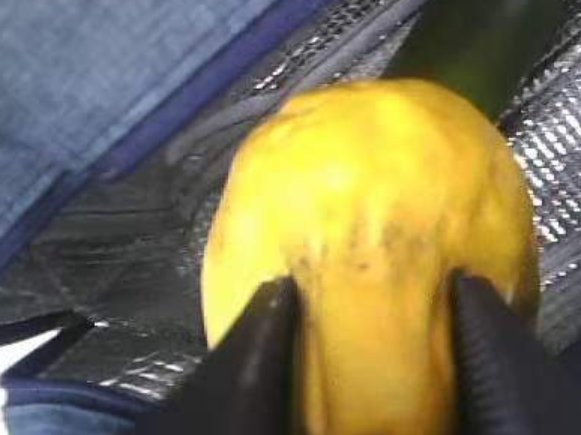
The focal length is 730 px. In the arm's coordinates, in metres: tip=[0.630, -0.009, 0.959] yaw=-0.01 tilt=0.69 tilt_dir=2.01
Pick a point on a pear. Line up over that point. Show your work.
Pear: pixel (368, 272)
Going straight down, the gripper lands at: (371, 323)
Error right in the picture: about 0.005 m
Error up in the picture: about 0.007 m
Picture right, in the arm's axes = (cos(yaw), sin(yaw)) = (cos(-0.01), sin(-0.01)) = (1.000, -0.010)
Picture up, in the arm's axes = (-sin(yaw), cos(yaw)) = (0.010, 1.000)
Move = error right * picture right + error up * picture up = 0.005 * (1.000, -0.010) + 0.007 * (0.010, 1.000) = (0.005, 0.007) m
New position = tip + move = (0.630, -0.009) + (0.005, 0.007) = (0.635, -0.002) m
Distance to move = sqrt(0.005^2 + 0.007^2) = 0.009 m
Already lined up (within 0.02 m)? 0.009 < 0.02, so yes
